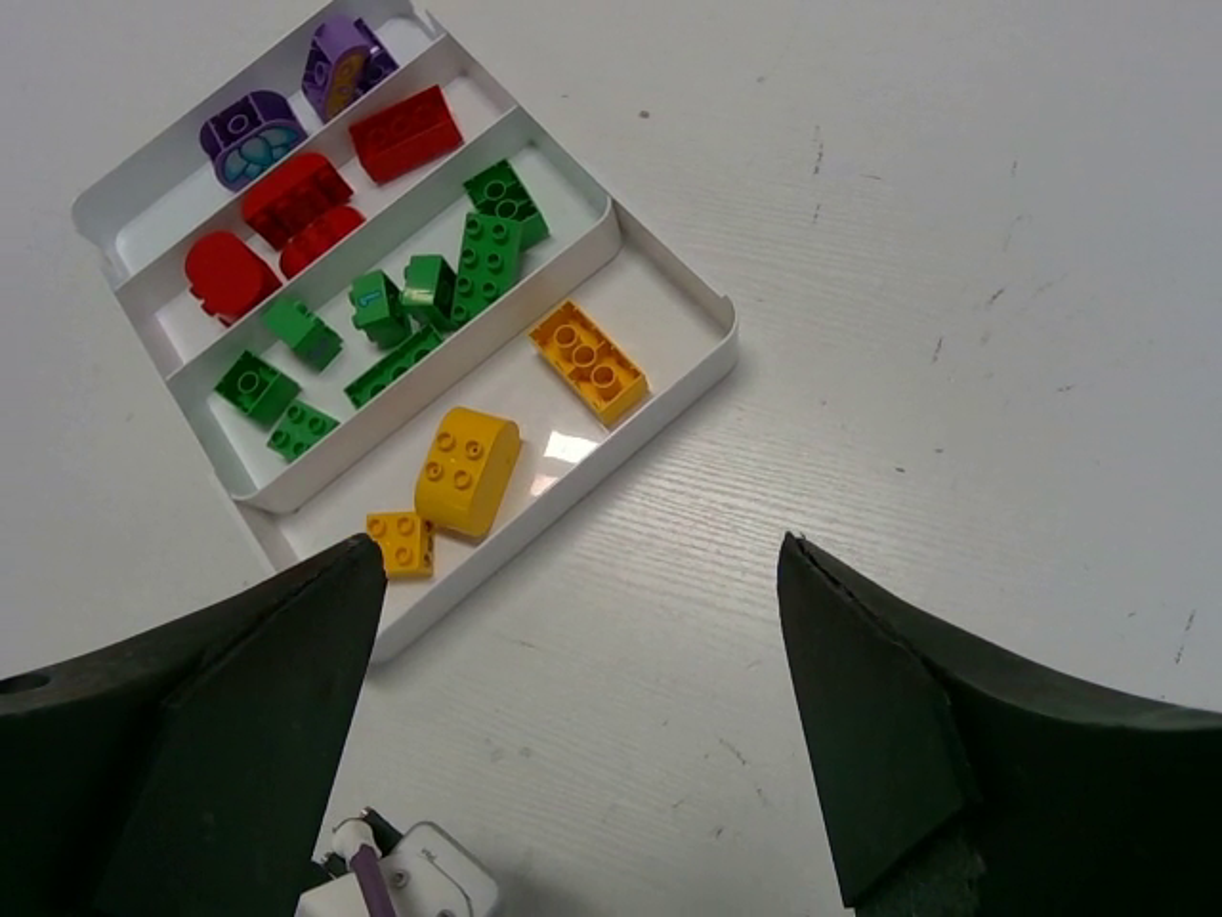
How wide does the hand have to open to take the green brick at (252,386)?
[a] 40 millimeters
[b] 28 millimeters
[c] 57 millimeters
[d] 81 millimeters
[a] 40 millimeters
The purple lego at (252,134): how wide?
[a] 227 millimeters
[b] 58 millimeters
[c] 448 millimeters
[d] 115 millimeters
[b] 58 millimeters
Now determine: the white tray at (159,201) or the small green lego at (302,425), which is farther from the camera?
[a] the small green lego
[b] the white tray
[b] the white tray
